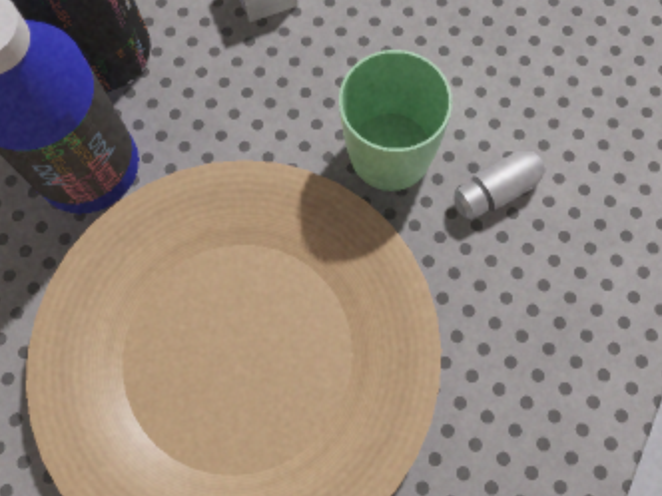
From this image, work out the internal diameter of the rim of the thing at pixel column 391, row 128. 1.9 inches.
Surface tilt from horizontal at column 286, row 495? 17 degrees.
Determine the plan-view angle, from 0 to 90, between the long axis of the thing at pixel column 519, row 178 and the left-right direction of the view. 30 degrees.
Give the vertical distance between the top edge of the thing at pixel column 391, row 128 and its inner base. 2.3 inches.
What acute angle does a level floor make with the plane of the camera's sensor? 17 degrees.
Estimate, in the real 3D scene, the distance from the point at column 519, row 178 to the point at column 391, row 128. 2.8 inches.
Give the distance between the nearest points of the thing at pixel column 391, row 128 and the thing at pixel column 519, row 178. 0.7 inches.
